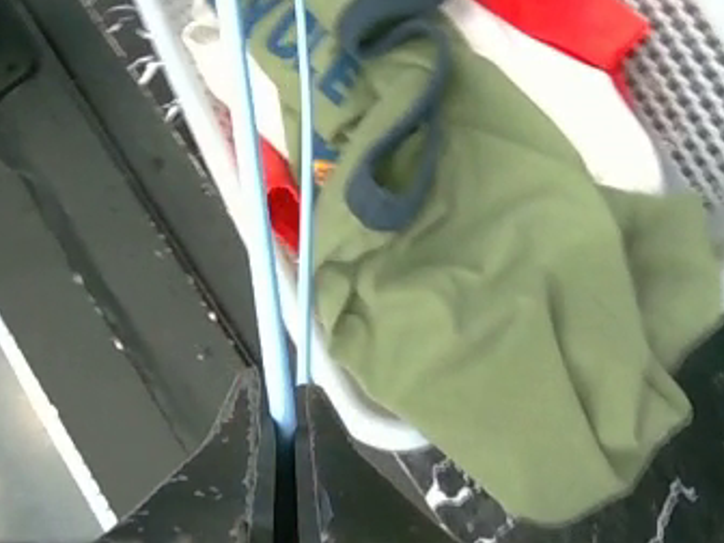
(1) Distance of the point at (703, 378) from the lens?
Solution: 19.3 in.
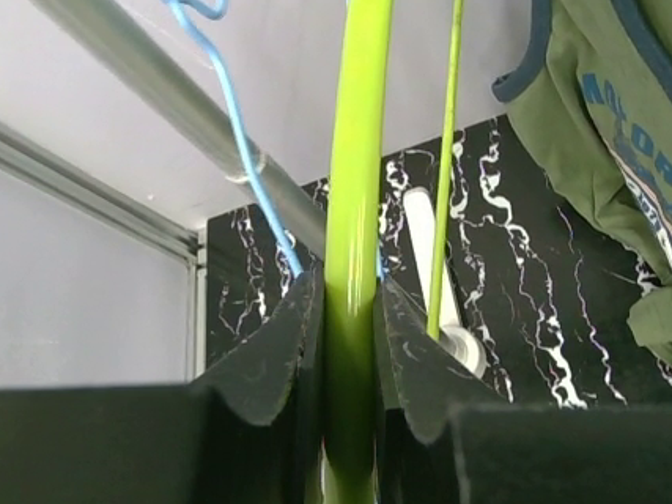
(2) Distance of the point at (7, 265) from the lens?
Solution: 24.0 in.
